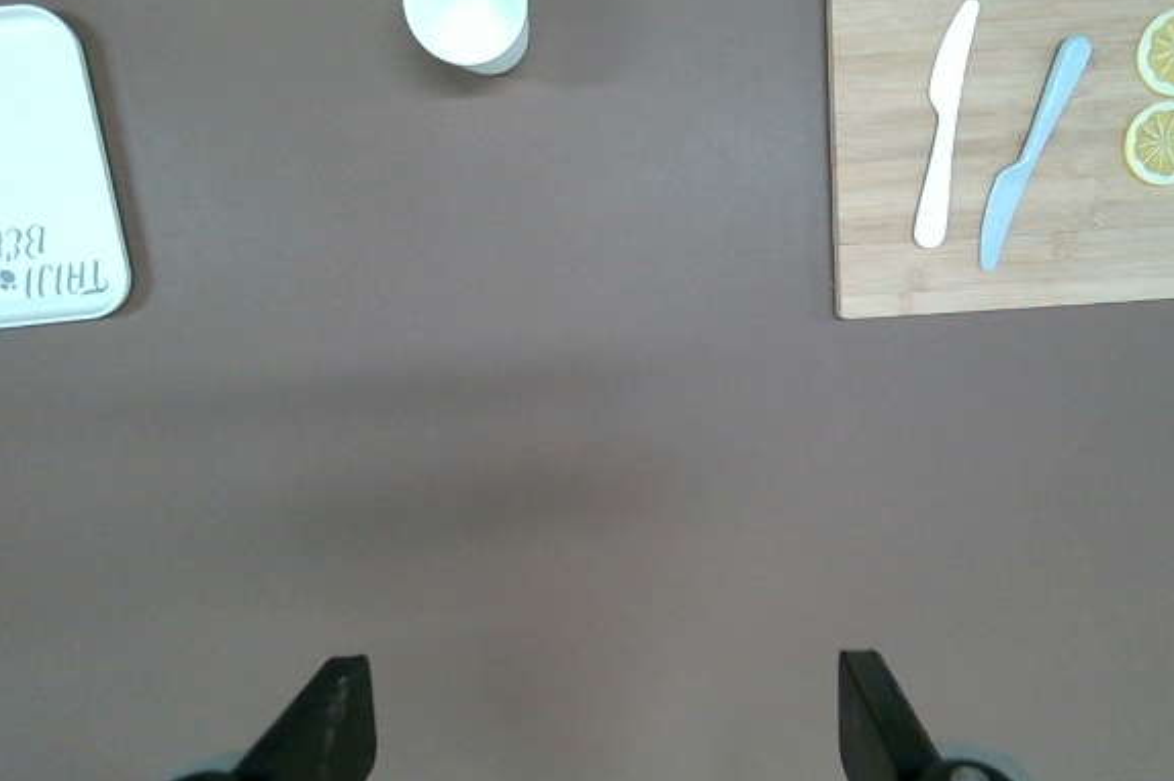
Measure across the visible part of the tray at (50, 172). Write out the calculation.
Physical size ≈ 21.4 cm
Opposite edges: (66, 21), (66, 322)
Size in the image = 322 - 21 = 301 px
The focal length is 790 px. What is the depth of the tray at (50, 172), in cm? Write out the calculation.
Distance = focal length * physical size / size in the image = 790 * 21.4 / 301 = 56.2 cm
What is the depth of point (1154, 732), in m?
0.660
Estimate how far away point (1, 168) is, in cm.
57.0
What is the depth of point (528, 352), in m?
0.601
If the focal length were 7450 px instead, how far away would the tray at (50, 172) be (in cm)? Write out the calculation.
Distance = focal length * physical size / size in the image = 7450 * 21.4 / 301 = 529.7 cm
